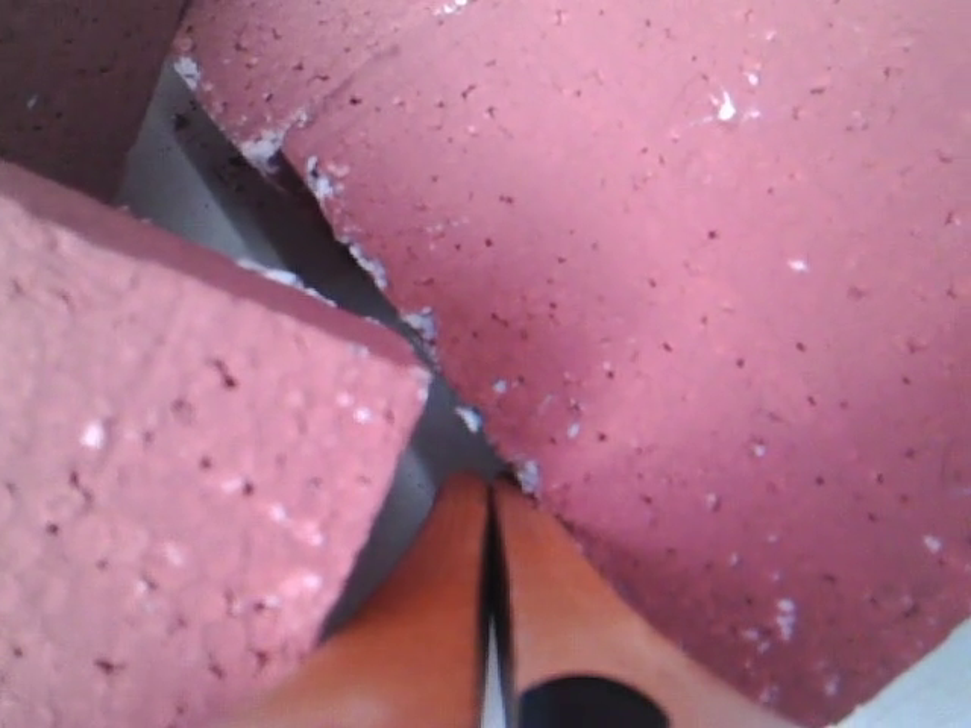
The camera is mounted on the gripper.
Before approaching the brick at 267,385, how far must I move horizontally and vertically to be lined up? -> left: 21mm and up: 43mm
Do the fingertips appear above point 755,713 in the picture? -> yes
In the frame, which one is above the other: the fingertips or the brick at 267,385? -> the brick at 267,385
